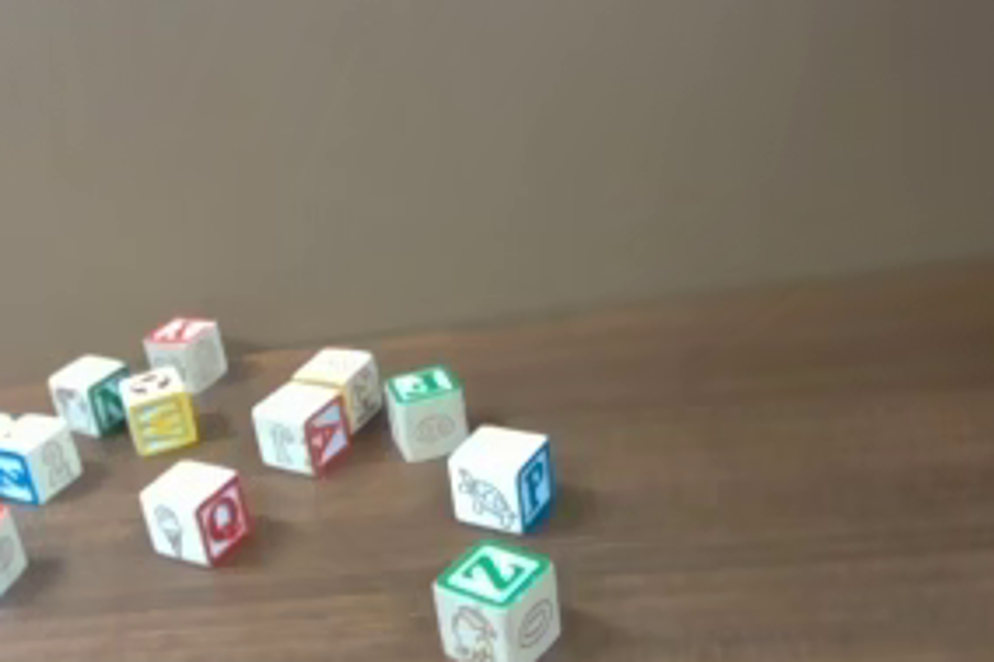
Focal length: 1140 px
[request] On a centred gripper, which side is a bumper pad against the pale cube at pixel (190, 502) least needed, right or left?
[reply] right
[request] Is pulling the plain engraved cube at pixel (495, 586) to the right in the photo a way to move it away from the pale cube at pixel (190, 502)?
[reply] yes
